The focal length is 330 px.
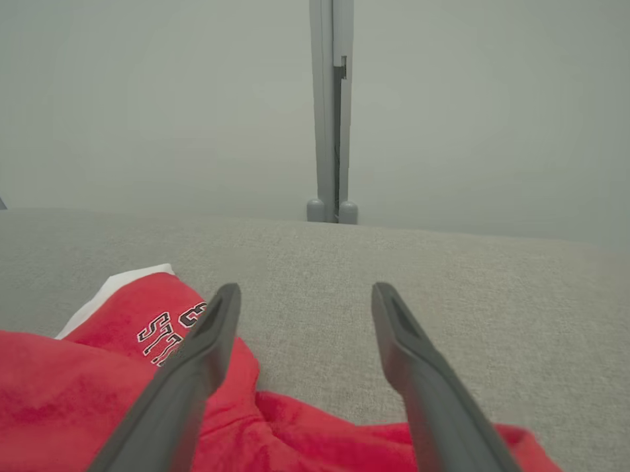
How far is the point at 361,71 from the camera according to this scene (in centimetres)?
57.5

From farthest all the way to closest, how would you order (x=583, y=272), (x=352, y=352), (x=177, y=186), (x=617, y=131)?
(x=177, y=186)
(x=617, y=131)
(x=583, y=272)
(x=352, y=352)

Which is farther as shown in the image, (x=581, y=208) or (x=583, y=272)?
(x=581, y=208)

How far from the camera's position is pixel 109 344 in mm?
212

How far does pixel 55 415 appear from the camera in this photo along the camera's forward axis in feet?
0.467

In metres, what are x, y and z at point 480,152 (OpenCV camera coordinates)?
(0.293, -0.148, 0.603)

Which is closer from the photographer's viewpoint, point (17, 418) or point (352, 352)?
point (17, 418)

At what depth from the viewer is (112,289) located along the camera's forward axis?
9.57 inches

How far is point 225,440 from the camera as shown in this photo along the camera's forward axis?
0.129 meters

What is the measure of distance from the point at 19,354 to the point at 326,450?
0.571 feet

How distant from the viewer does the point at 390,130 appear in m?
0.617

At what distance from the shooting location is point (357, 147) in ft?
2.120

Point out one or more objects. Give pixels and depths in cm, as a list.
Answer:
- garment (10,396): 14.7 cm

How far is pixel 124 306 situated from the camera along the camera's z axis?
0.232 meters

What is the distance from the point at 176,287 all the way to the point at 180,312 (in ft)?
0.094

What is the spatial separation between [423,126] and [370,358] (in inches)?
19.59

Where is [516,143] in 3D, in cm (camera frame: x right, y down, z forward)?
(34.5, -15.8, 58.2)

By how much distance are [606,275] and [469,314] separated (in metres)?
0.155
